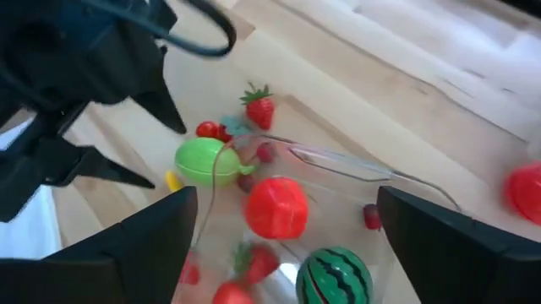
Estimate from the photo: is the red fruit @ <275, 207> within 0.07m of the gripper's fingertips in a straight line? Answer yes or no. no
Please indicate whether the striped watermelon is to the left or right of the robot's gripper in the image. right
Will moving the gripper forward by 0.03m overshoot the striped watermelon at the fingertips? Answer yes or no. no
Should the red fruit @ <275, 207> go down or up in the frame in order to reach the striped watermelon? down
